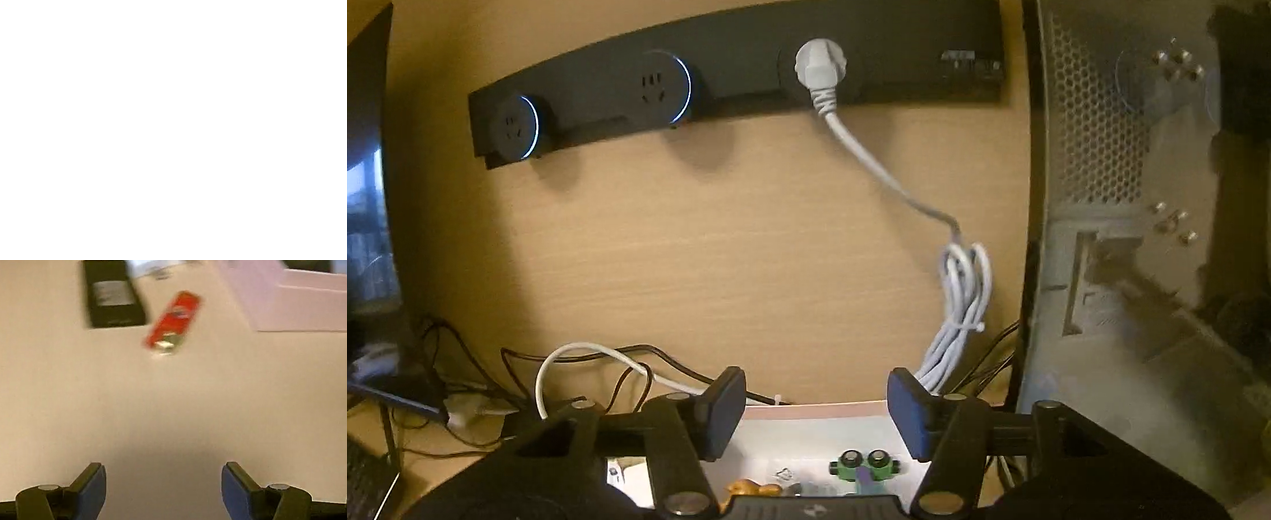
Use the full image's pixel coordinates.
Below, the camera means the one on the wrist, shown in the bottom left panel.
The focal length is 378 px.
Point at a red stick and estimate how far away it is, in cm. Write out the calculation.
Location: (173, 321)
Opposite edges: (162, 314), (187, 331)
Size in the image = sqrt((187 - 162)^2 + (331 - 314)^2) = 30 px
Physical size ≈ 2.5 cm
Depth = focal length * physical size / size in the image = 378 * 2.5 / 30 = 31.5 cm
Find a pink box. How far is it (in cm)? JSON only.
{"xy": [321, 289], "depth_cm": 30.9}
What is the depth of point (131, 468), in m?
0.223
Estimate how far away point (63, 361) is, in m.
0.268
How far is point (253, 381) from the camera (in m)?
0.292
